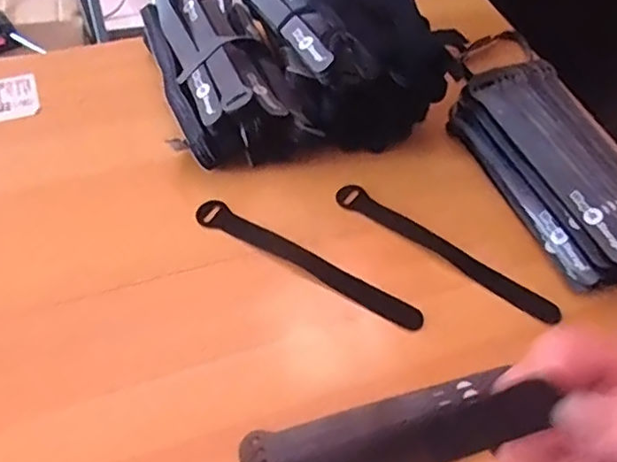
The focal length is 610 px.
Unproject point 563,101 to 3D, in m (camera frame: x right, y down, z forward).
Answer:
(0.219, -0.111, 0.517)

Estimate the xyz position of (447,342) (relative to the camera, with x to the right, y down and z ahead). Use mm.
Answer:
(100, 81, 436)

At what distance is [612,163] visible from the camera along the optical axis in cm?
48.7

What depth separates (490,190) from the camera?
0.52 m

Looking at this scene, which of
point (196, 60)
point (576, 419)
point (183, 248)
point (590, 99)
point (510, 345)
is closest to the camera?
point (576, 419)

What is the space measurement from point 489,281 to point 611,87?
1310mm

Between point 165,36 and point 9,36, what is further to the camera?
point 9,36

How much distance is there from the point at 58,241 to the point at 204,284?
0.387 ft

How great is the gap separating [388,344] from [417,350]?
0.069 ft

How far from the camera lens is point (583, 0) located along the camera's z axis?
1359 mm

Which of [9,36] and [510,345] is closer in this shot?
[510,345]

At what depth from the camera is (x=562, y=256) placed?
0.47 meters

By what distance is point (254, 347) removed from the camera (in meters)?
0.44

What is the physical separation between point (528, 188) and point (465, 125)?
0.09 m

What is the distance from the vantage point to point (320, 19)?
524 millimetres

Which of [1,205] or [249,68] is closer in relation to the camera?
[1,205]

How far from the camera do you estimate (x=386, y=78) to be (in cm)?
47.8

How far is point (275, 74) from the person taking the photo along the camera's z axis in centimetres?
54.2

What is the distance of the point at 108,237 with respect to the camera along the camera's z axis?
0.48m

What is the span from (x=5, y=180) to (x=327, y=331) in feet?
0.96

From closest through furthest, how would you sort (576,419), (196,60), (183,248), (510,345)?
(576,419) < (510,345) < (183,248) < (196,60)

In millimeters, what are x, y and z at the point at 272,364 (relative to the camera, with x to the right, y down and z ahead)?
(-26, 95, 434)

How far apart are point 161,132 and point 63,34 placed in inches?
27.90
